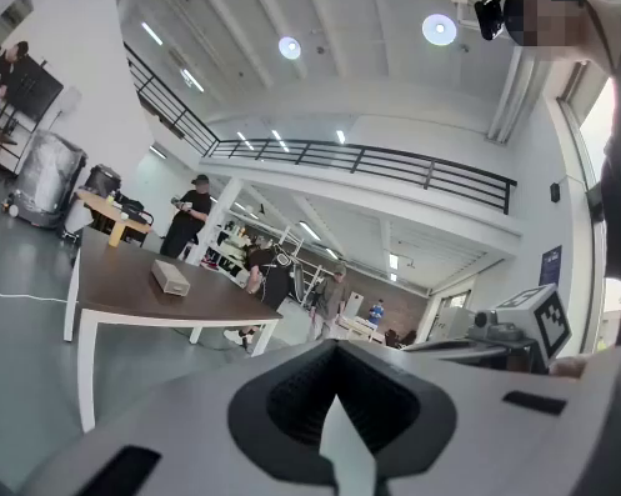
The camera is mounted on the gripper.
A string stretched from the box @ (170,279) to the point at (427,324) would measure 7.0m.
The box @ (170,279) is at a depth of 0.8m.
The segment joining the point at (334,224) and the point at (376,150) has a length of 2.3m.
